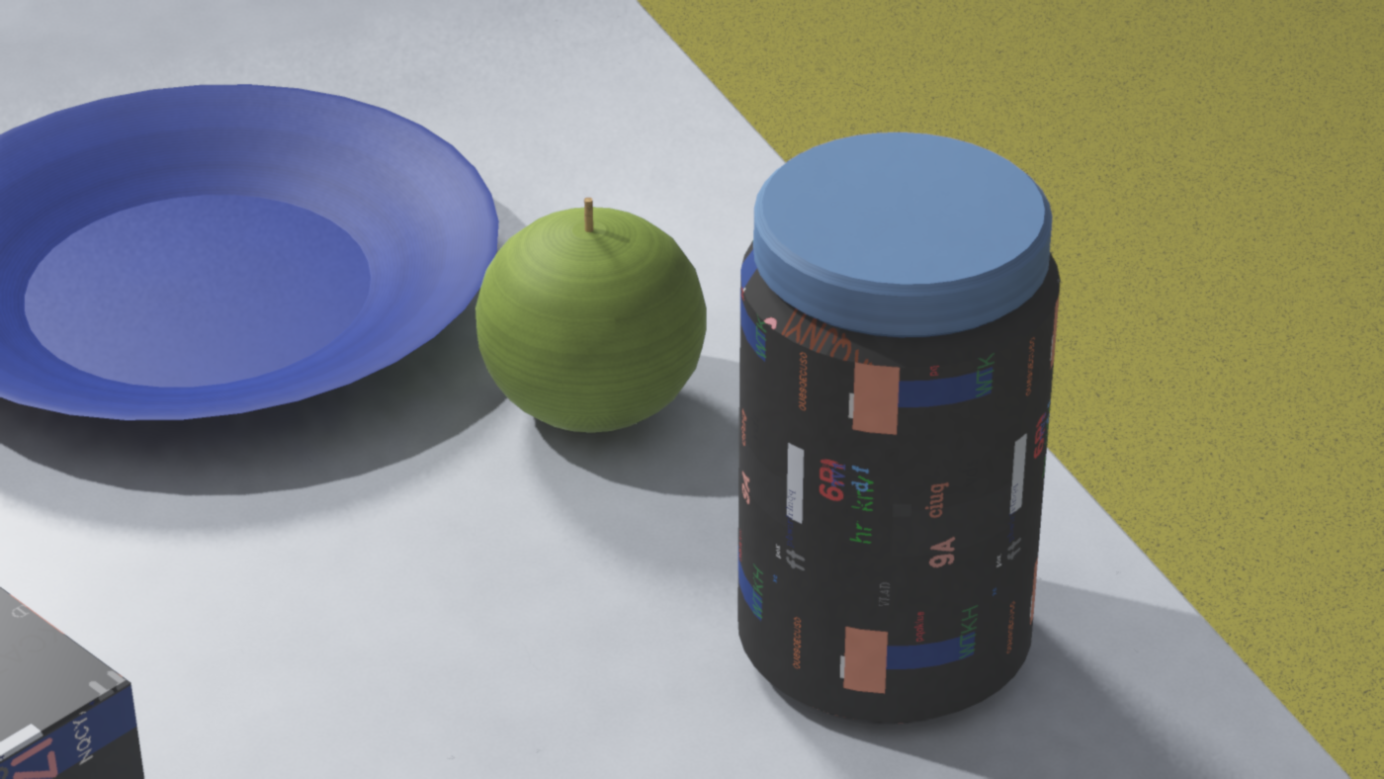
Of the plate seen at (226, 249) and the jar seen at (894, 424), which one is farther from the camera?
the plate

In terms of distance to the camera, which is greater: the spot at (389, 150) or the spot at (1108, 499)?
the spot at (1108, 499)

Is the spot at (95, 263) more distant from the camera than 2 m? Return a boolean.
false

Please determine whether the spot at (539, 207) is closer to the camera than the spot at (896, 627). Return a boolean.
false

